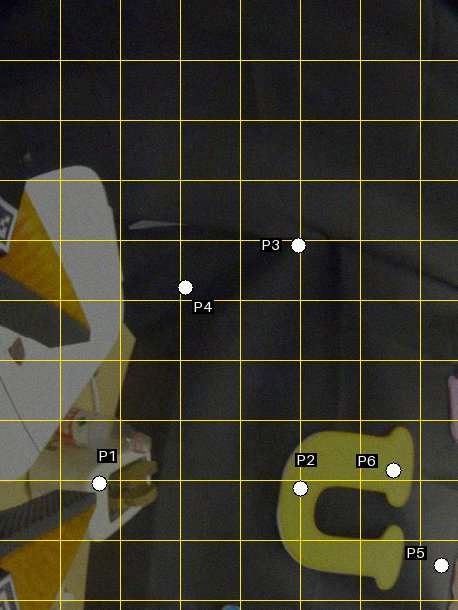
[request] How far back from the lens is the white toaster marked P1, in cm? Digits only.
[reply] 38.4
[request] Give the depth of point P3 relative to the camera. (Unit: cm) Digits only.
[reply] 89.1
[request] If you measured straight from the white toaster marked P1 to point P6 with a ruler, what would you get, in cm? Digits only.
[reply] 64.8
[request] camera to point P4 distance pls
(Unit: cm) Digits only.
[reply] 85.6
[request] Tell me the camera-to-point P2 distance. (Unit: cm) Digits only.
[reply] 57.3
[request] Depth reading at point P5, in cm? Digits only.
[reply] 42.7
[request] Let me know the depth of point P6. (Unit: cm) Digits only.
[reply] 55.8
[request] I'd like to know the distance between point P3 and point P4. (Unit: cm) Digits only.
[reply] 36.1
